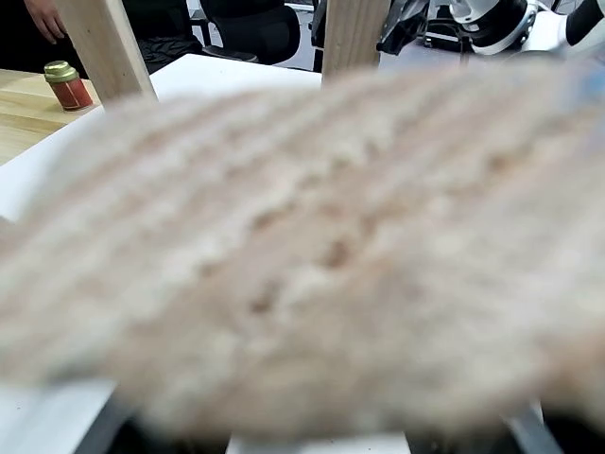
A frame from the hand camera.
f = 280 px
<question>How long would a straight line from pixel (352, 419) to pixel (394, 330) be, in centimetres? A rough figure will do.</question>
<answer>approximately 2 centimetres</answer>
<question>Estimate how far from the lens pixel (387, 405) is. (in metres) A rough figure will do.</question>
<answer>approximately 0.06 metres</answer>
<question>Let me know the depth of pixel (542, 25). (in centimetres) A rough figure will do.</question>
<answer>approximately 31 centimetres</answer>
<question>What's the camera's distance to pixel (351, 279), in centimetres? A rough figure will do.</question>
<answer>approximately 8 centimetres</answer>
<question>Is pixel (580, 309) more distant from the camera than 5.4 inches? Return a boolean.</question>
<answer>false</answer>
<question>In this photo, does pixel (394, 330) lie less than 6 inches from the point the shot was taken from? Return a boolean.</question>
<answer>true</answer>
